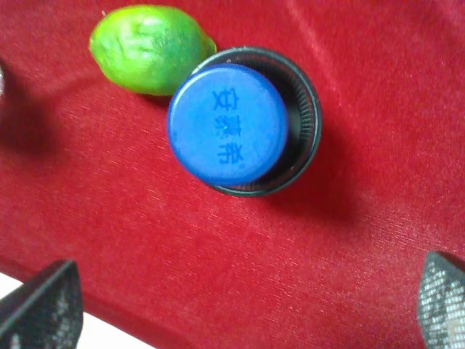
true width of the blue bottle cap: 0.05 m
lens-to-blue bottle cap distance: 0.18 m
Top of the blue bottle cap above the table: 0.19 m
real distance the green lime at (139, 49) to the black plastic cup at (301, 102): 0.12 m
